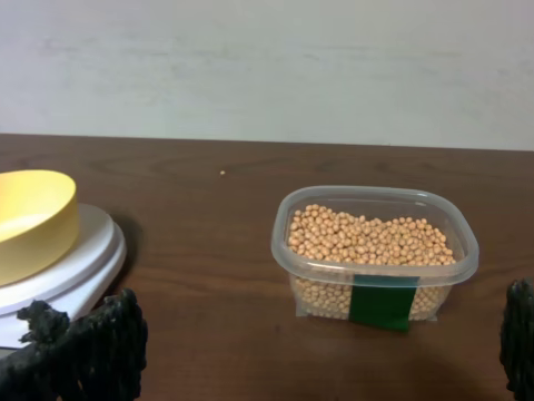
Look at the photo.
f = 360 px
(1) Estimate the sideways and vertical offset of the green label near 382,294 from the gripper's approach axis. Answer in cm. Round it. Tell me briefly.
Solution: Shift 5 centimetres to the right and 10 centimetres down.
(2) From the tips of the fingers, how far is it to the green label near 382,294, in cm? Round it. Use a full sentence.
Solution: The gap from the gripper tips to the green label near 382,294 is around 18 centimetres.
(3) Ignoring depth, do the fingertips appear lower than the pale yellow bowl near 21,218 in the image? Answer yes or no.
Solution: Yes.
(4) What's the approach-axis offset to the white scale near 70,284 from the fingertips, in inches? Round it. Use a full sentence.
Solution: Only counting the approach direction, the white scale near 70,284 is forward of the fingertip plane by 6 inches.
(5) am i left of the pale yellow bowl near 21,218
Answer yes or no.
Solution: No
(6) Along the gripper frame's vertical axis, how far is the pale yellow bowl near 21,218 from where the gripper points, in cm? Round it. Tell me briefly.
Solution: Go 8 centimetres down.
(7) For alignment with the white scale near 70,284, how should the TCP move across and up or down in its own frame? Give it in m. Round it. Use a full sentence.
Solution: It's 0.20 metres to the left and 0.11 metres down in the gripper's frame.
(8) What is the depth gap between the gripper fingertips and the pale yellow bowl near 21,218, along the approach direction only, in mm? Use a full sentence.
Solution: Along the tool axis, the pale yellow bowl near 21,218 sits beyond the tool tip by 217 millimetres.
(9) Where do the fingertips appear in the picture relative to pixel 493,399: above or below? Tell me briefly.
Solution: In the picture, the fingertips are above pixel 493,399.
